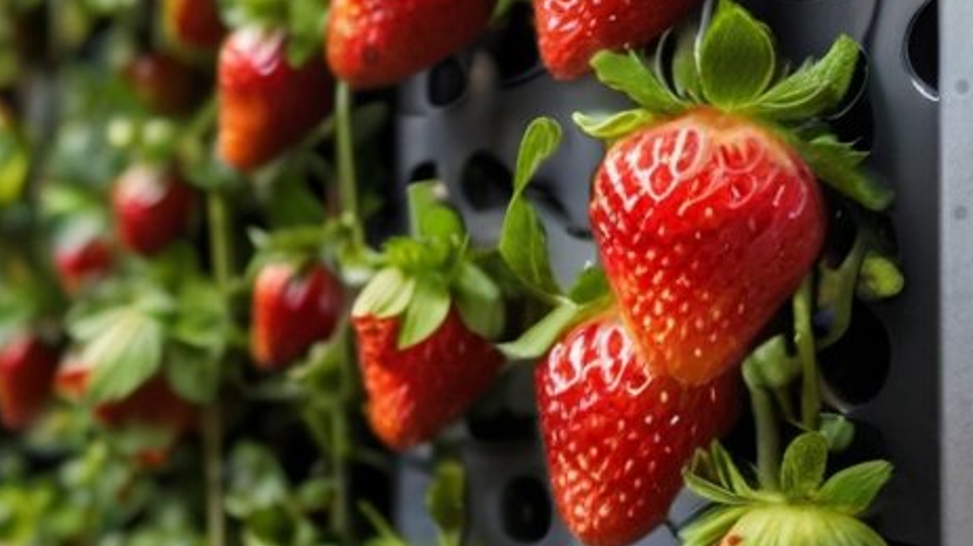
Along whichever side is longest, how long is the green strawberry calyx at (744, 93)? Maybe 1.7 inches.
